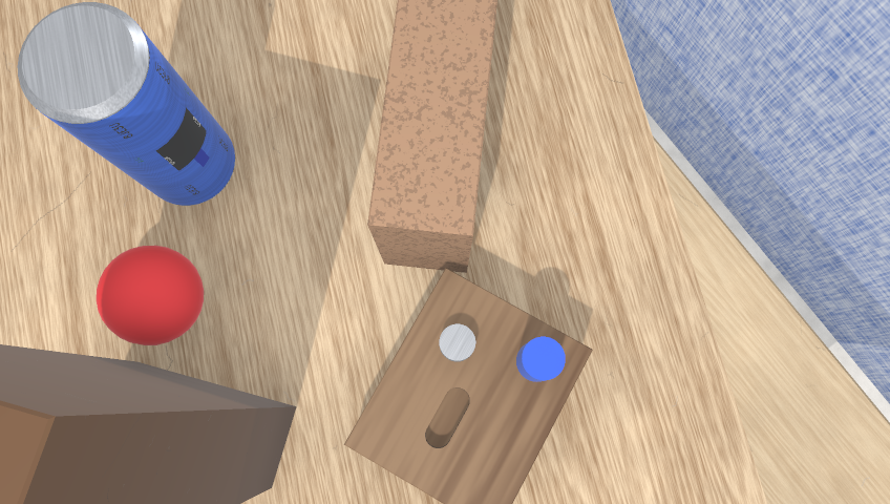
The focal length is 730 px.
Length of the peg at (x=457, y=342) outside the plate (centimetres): 1
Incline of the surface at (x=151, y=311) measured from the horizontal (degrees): 35
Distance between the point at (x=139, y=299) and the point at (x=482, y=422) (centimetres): 18
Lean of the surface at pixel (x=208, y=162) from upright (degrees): 0
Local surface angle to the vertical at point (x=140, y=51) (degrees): 46
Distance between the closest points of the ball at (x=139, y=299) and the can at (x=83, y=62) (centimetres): 3
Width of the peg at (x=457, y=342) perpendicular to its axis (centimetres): 2
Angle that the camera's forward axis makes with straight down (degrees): 12
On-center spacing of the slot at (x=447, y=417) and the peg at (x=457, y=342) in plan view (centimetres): 4
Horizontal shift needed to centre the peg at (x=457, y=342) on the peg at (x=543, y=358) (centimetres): 4
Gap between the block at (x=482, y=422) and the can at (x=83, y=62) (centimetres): 14
